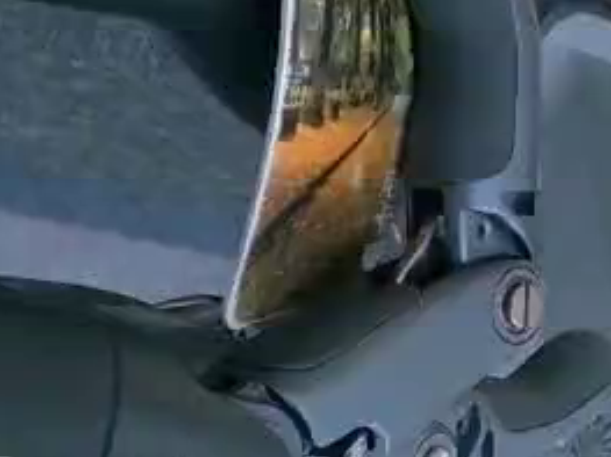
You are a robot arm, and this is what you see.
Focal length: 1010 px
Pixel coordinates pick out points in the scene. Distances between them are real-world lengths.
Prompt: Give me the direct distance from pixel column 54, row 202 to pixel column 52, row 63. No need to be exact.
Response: About 29cm.

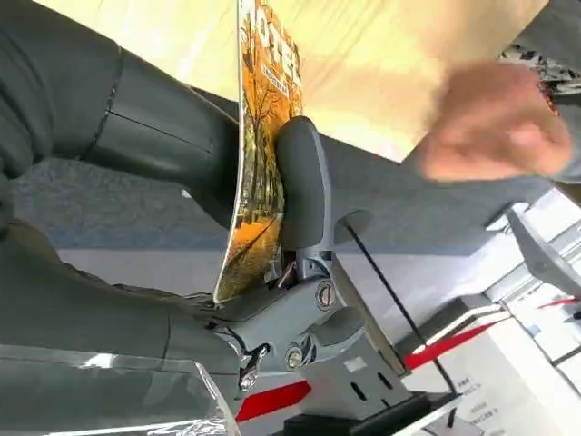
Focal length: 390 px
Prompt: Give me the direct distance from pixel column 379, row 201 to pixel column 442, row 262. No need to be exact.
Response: About 181cm.

